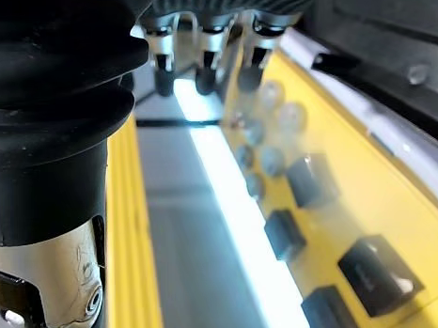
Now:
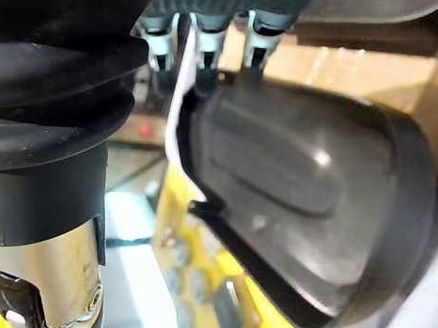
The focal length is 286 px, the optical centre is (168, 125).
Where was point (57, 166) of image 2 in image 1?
on the gripper
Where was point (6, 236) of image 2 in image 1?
on the gripper
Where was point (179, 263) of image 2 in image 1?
[251, 142]
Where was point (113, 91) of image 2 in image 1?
on the gripper
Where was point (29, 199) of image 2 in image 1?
on the gripper
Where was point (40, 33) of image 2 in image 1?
on the gripper
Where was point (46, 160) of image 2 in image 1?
on the gripper
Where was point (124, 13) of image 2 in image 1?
on the gripper
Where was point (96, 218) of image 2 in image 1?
on the gripper
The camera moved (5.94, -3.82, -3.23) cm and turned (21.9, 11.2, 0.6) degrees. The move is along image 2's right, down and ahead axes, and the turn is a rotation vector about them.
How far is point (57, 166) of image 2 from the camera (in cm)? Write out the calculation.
Same point in image 1: it moves with the camera, so can't triangulate
Depth: about 6.4 cm
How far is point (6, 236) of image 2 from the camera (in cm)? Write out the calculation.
Same point in image 1: it moves with the camera, so can't triangulate
Depth: about 6.8 cm
